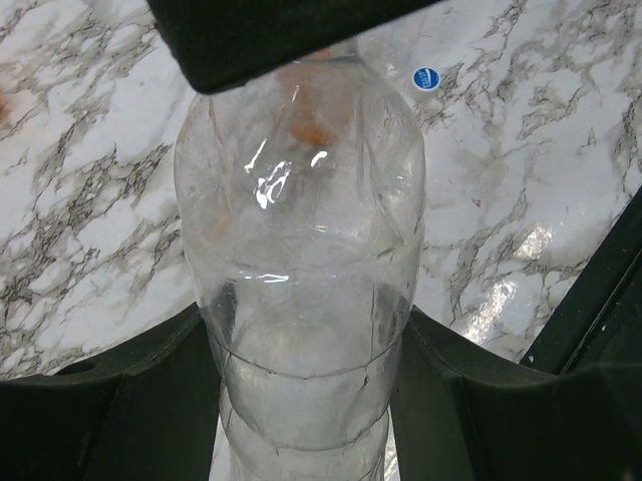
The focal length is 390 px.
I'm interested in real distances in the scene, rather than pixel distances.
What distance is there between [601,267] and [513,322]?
98 millimetres

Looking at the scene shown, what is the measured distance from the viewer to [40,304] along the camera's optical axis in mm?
351

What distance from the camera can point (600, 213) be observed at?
358 millimetres

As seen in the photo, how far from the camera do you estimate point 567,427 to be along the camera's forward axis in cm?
4.0

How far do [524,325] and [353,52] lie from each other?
31.5 centimetres

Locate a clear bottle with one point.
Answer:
[302,251]

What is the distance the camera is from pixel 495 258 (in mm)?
350

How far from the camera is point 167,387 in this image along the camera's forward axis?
8.2cm

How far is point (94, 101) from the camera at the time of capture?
1.328 ft

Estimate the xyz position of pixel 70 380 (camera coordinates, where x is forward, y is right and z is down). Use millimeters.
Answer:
(65, -42, 23)

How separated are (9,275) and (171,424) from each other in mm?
376

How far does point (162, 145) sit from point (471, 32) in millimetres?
344

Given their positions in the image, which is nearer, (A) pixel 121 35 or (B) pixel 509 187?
(B) pixel 509 187

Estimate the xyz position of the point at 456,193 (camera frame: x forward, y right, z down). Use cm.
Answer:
(36.7, 12.5, -4.8)

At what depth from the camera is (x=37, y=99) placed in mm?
408

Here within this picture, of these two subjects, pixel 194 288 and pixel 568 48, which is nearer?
pixel 194 288

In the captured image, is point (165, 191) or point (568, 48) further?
point (568, 48)

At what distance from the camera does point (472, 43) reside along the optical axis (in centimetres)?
40.9
